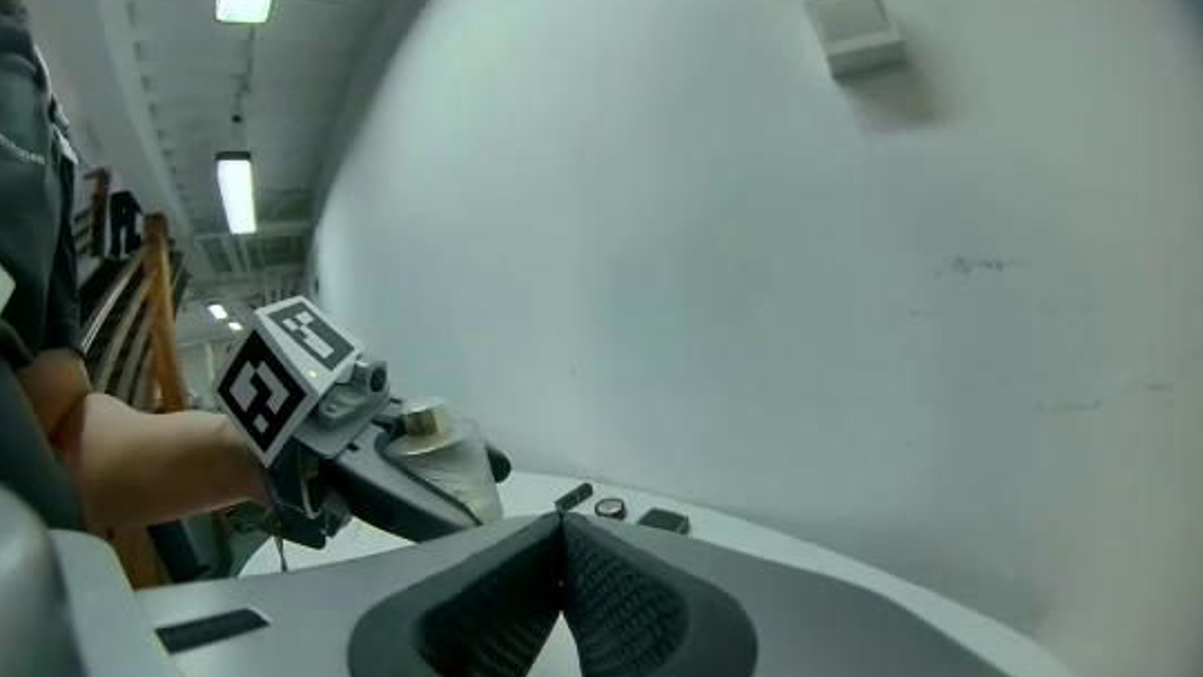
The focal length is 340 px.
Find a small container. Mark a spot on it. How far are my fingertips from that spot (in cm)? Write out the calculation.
Where the fingertips would meet: pixel (547, 516), depth ≈ 10.7 cm
Small container: pixel (442, 450), depth ≈ 19.8 cm
Ahead = object depth − fingertip depth = 19.8 − 10.7 = 9.1 cm
Right of the fingertips ≈ -7.2 cm
Down from the fingertips ≈ 0.5 cm
Distance = √(ahead² + right² + down²) = √(9.1² + (-7.2)² + 0.5²) = 11.6 cm
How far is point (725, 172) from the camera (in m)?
0.369
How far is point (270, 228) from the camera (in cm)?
237.1
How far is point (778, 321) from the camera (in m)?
0.369
